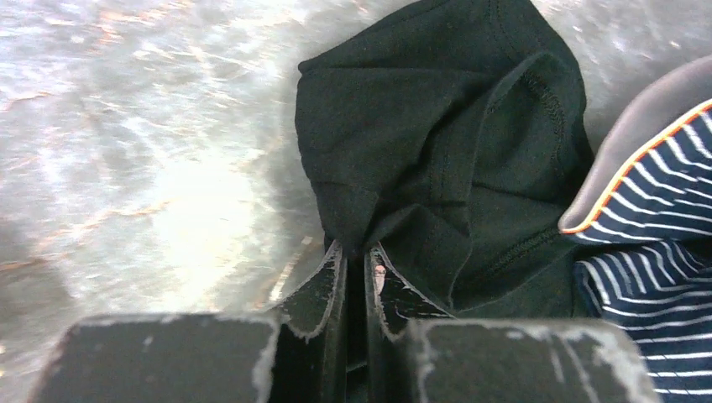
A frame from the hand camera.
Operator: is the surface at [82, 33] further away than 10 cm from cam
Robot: yes
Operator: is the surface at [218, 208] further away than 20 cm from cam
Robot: no
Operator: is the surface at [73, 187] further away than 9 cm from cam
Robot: yes
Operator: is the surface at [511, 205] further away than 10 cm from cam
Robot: yes
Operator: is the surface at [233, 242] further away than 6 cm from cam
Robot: yes
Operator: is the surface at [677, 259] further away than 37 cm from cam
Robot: no
